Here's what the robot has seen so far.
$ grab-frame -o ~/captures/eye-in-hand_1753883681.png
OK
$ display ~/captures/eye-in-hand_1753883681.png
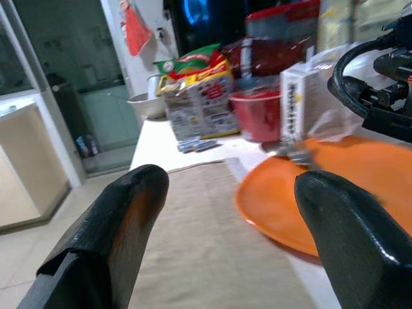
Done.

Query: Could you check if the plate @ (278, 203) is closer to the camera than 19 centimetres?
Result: No
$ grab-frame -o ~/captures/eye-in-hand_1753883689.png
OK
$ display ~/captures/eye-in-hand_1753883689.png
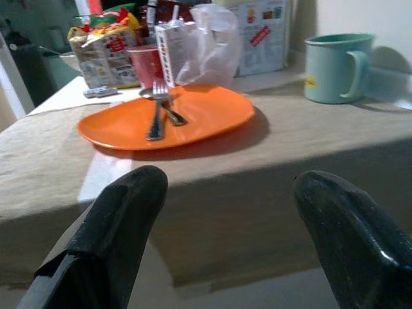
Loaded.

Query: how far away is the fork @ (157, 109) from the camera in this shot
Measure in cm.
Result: 36.8 centimetres
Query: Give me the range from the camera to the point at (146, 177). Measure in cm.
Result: 8.9 centimetres
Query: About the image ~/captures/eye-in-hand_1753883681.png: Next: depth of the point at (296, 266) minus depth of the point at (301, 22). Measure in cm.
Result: -31.8 centimetres
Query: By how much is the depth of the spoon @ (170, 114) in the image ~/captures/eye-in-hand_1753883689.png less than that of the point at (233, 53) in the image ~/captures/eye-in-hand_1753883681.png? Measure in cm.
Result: 18.4 centimetres
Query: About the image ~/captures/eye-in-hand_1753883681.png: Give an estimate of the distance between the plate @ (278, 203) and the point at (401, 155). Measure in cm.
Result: 16.7 centimetres
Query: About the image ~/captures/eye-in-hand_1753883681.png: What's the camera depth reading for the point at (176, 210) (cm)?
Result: 32.7 centimetres
